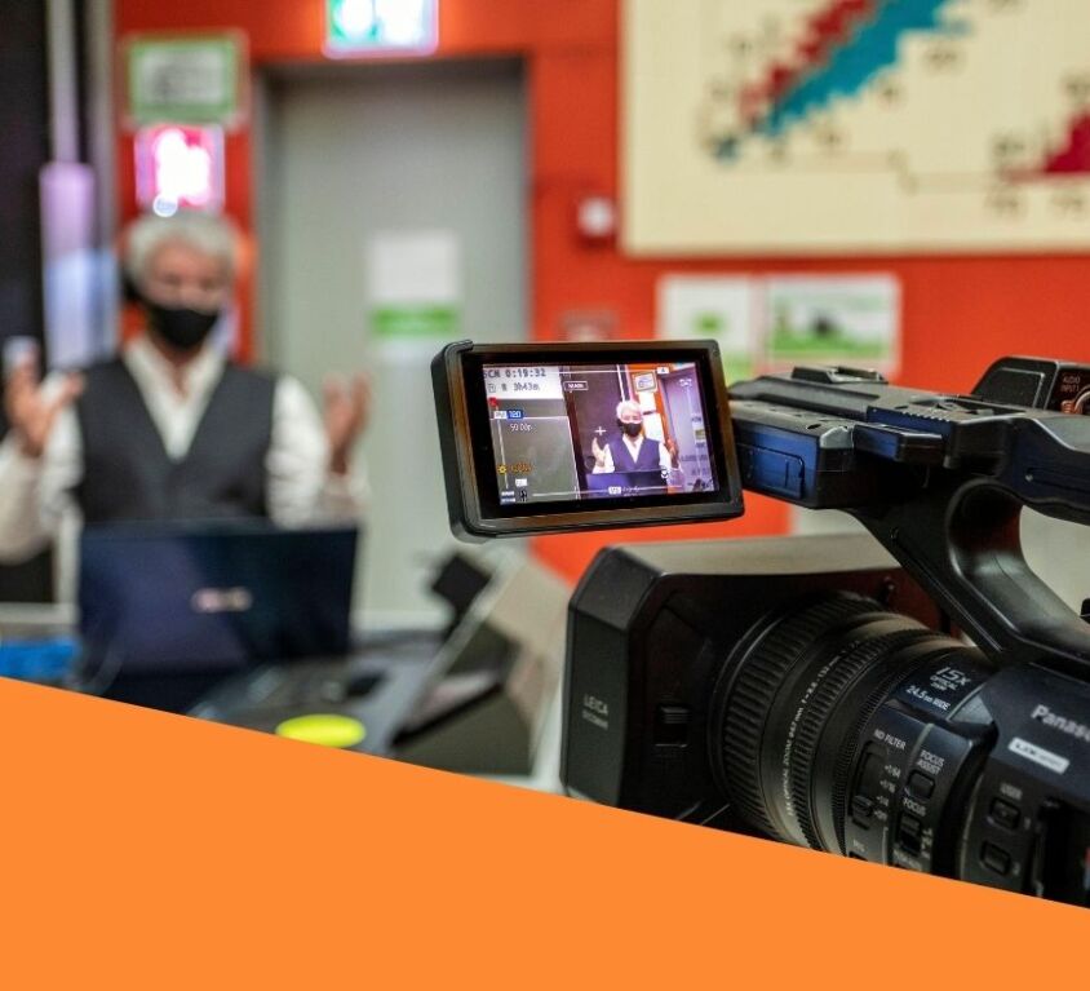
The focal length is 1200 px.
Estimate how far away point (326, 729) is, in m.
1.558
